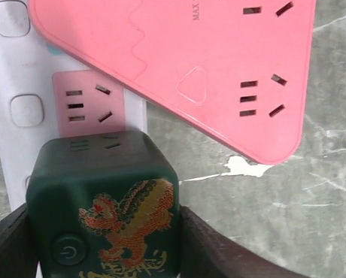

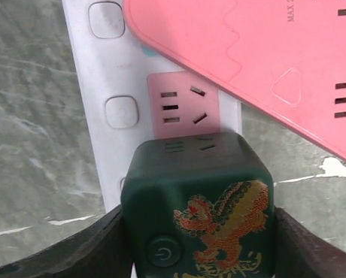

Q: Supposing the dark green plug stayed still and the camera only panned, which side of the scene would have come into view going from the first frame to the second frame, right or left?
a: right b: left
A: b: left
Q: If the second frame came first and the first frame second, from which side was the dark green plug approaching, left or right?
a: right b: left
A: a: right
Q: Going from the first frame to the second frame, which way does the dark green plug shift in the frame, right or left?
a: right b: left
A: a: right
